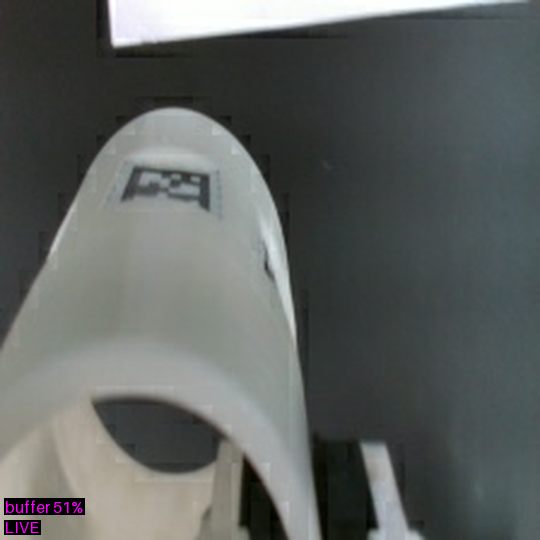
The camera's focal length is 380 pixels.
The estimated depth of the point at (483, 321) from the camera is 22 cm.
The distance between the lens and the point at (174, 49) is 19 cm.
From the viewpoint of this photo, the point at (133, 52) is 19 cm away.
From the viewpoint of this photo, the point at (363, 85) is 20 cm away.
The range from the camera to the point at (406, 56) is 20 cm.
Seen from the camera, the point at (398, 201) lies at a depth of 21 cm.
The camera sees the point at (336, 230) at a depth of 21 cm.
